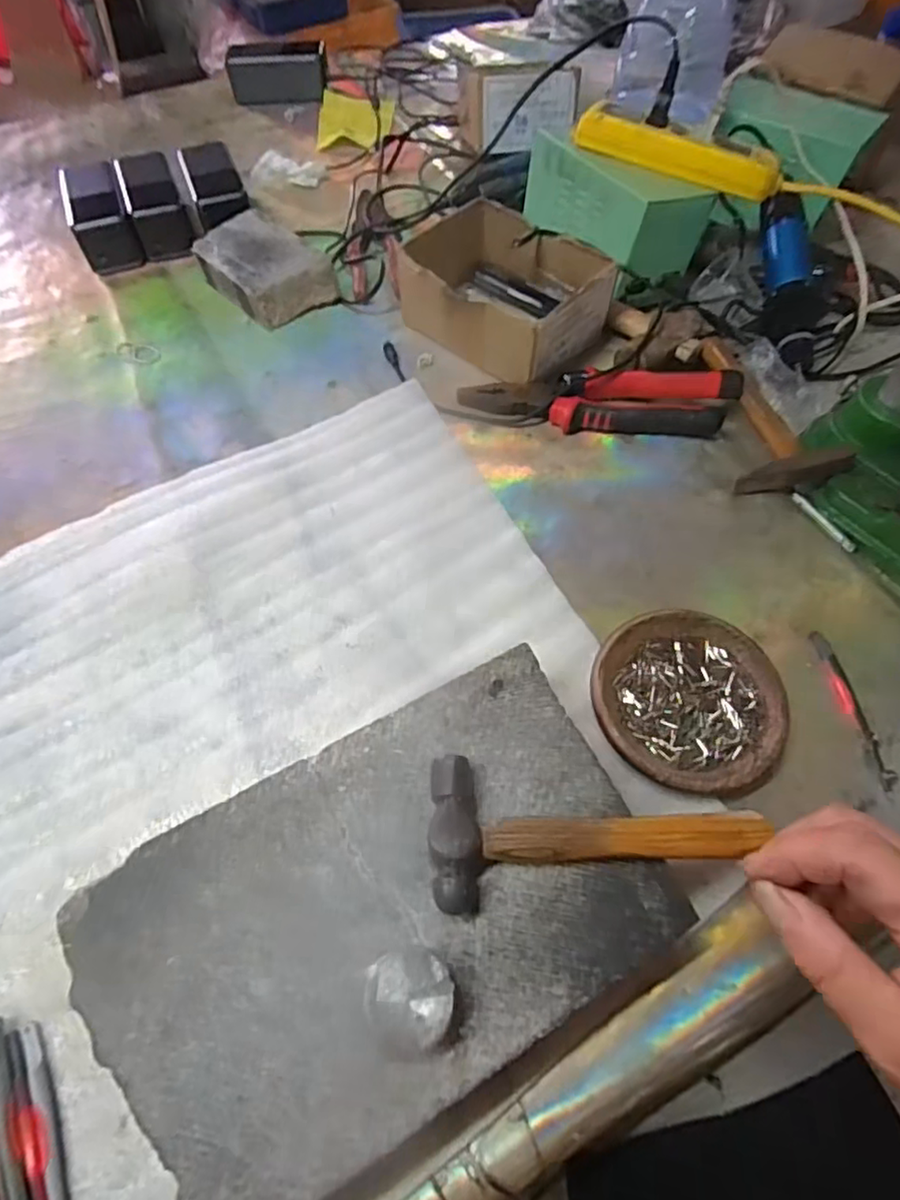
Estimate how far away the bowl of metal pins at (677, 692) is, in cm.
36.9
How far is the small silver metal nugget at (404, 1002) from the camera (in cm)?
24.2
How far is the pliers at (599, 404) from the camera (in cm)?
49.7
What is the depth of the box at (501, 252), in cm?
55.1
